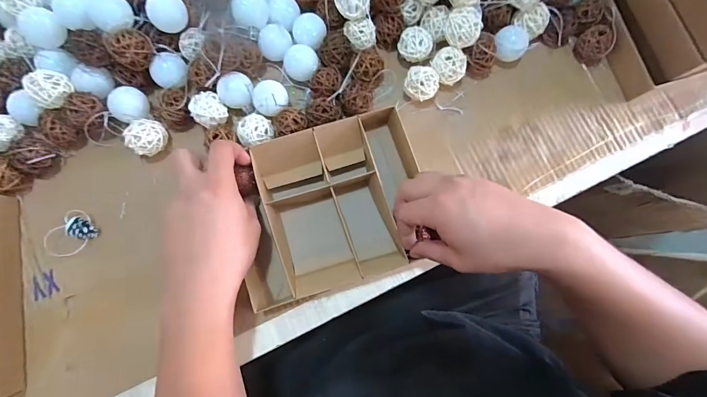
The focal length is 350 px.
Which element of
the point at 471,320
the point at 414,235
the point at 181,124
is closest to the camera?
the point at 414,235

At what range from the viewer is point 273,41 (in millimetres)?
398

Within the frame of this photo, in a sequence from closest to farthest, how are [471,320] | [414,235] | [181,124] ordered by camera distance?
[414,235] < [181,124] < [471,320]

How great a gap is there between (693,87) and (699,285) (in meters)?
0.33

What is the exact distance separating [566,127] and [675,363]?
26.2cm

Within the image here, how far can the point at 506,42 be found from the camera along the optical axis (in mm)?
411

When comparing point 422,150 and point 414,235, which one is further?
point 422,150

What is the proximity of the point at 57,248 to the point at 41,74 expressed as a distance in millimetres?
180

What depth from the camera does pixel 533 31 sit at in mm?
412

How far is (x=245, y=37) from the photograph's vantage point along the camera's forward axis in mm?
385

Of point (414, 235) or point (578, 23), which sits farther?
point (578, 23)

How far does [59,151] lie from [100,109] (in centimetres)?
7.7

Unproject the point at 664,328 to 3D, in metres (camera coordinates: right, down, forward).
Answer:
(0.254, 0.106, 0.286)

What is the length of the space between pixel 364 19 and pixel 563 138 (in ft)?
0.90

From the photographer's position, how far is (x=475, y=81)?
17.02 inches

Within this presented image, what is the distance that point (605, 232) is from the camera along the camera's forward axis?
714mm

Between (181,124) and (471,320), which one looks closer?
(181,124)

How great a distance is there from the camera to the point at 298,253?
0.53 meters

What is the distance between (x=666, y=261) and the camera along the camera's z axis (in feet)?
2.06

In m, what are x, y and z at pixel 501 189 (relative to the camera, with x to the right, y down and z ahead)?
(0.124, -0.007, 0.294)

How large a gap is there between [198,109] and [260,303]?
0.707ft

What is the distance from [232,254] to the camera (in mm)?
300

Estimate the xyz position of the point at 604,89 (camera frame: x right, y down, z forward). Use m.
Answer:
(0.313, -0.136, 0.438)
